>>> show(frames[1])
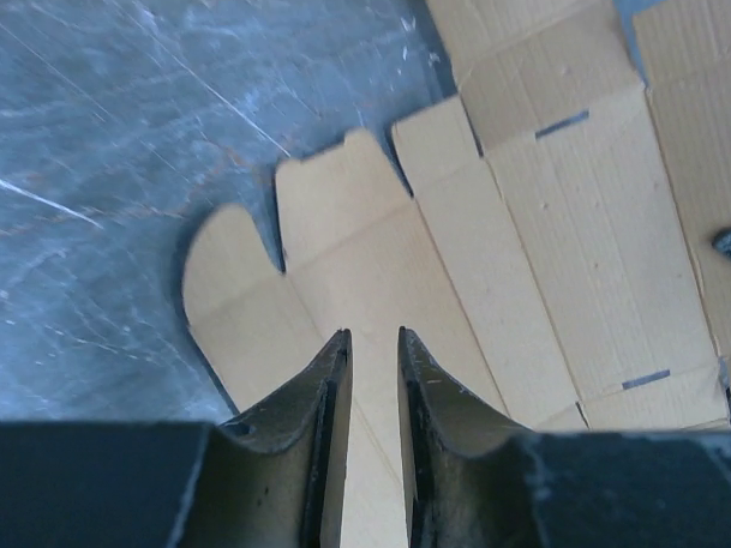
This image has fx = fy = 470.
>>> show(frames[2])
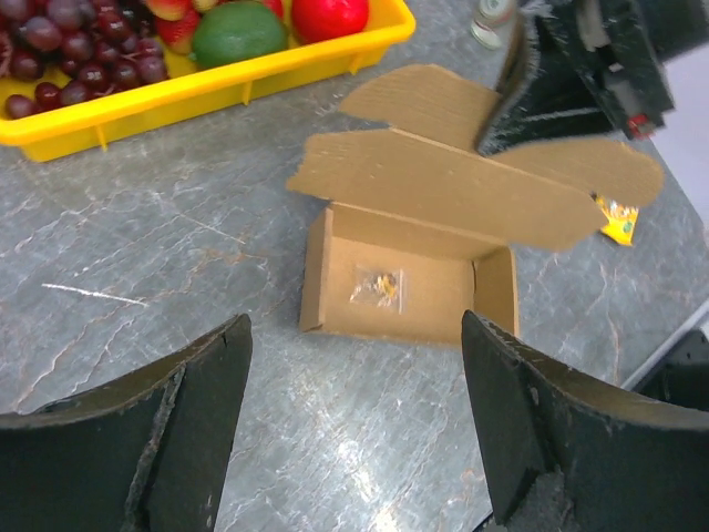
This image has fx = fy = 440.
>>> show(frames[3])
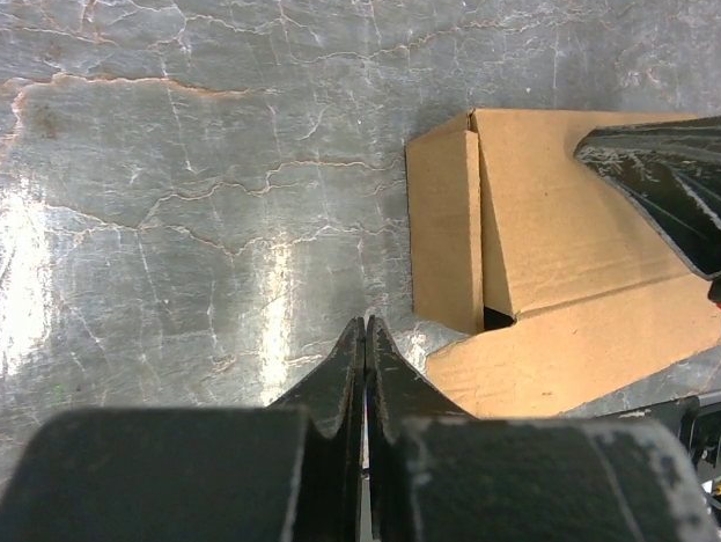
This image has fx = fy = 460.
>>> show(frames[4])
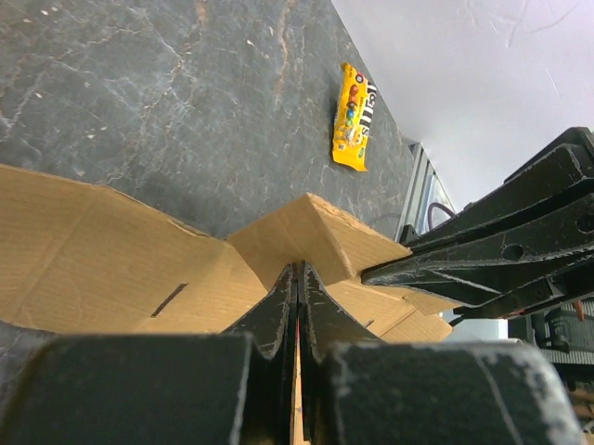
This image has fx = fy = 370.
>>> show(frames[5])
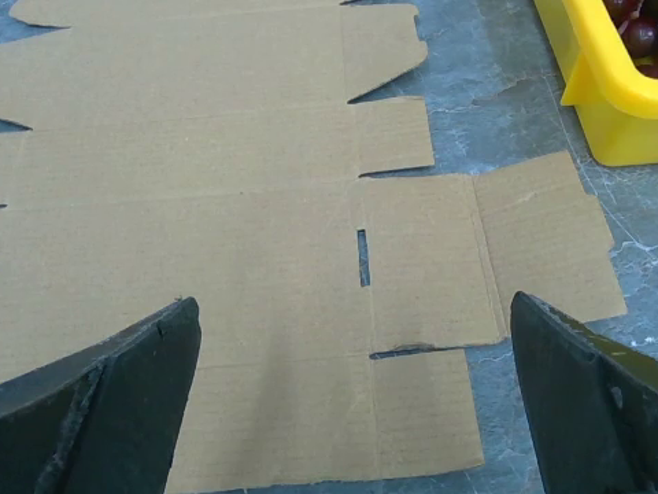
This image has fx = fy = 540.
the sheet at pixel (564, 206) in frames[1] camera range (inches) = 10.8
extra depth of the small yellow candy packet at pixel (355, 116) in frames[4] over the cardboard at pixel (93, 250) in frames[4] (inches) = 11.3
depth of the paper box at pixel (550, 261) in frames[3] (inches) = 7.8
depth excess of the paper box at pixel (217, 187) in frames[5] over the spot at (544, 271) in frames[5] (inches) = 1.6
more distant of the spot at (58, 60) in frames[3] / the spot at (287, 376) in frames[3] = spot at (287, 376) in frames[3]
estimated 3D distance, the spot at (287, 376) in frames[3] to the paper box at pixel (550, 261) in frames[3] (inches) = 5.2
